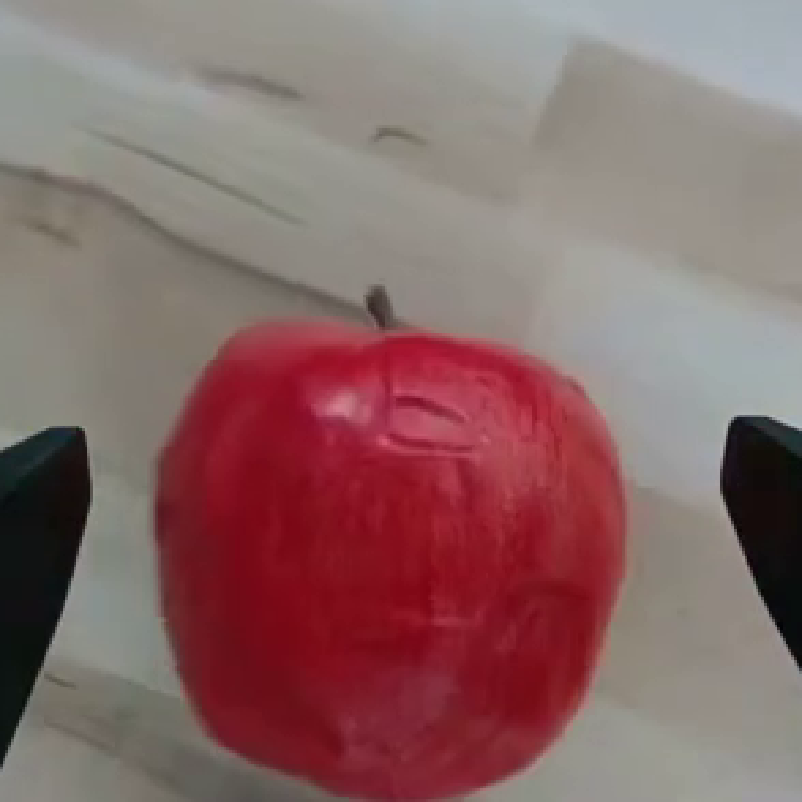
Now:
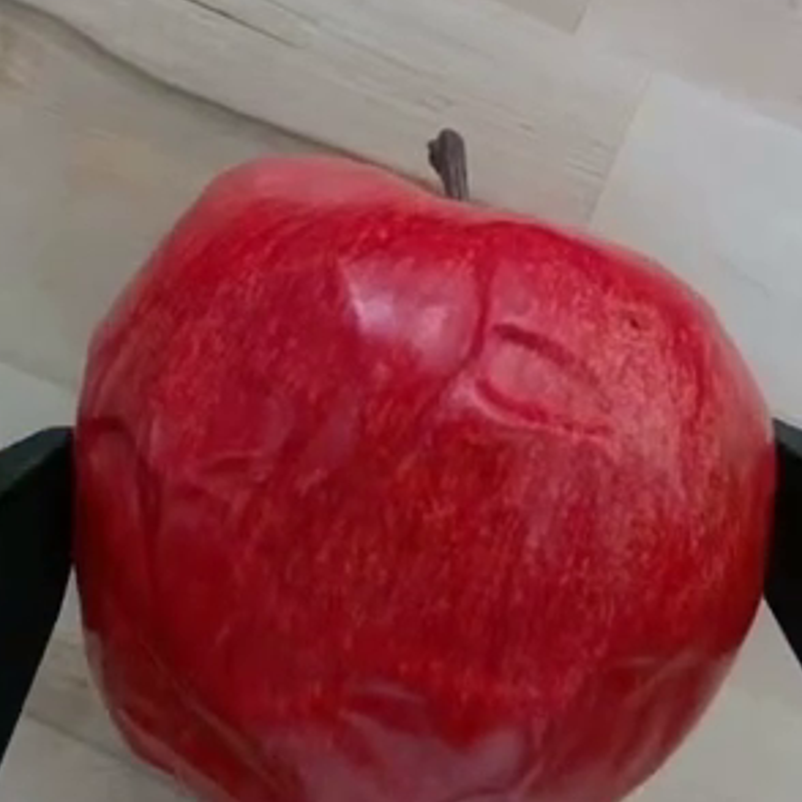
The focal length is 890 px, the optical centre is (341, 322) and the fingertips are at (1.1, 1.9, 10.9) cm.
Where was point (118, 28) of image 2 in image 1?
[161, 206]
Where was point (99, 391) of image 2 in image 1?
[168, 486]
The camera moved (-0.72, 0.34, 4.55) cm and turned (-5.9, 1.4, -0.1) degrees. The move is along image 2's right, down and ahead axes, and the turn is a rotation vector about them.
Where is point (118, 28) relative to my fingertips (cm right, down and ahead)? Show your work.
In image 1: (161, 206)
Lens distortion: small
Without the rotation = (161, 206) rotated by (5.9, -1.4, 0.1) degrees = (135, 110)
Disparity in y = 110 - 28 = 82 px
Pixels from centre = 110 - 322 = -212 px
Depth = (focal length * move down - pixels from centre * move ahead) / disparity = (890 * 0.34 - (-212) * 4.55) / 82 = (302.6 - (-964.6)) / 82 = 1267.2 / 82 = 15.5 cm
Right of the camera = (x - centre x) * depth / focal length = (118 - 341) * 15.5 / 890 = -3.9 cm
Down from the camera = (y - centre y) * depth / focal length = (28 - 322) * 15.5 / 890 = -5.1 cm
From the fingertips = (right, down, depth) - fingertips = (-3.9, -5.1, 15.5) - (1.1, 1.9, 10.9) = (-5.0, -7.0, 4.6) cm
If I closed now, would that point be between the fingertips? no
